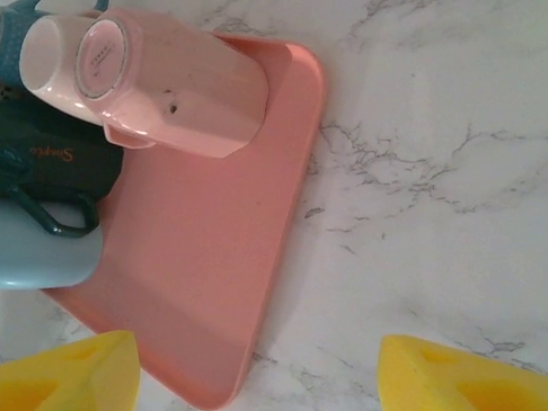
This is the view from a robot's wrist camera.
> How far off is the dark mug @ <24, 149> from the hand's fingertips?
The gap is 0.303 metres.
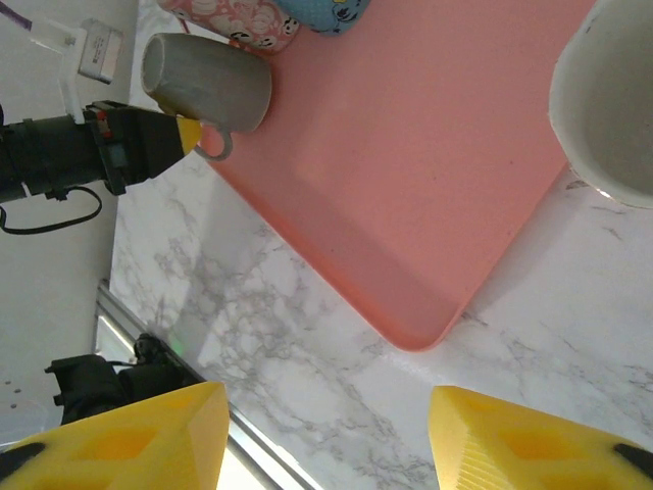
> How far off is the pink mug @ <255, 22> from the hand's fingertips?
The gap is 0.366 metres.
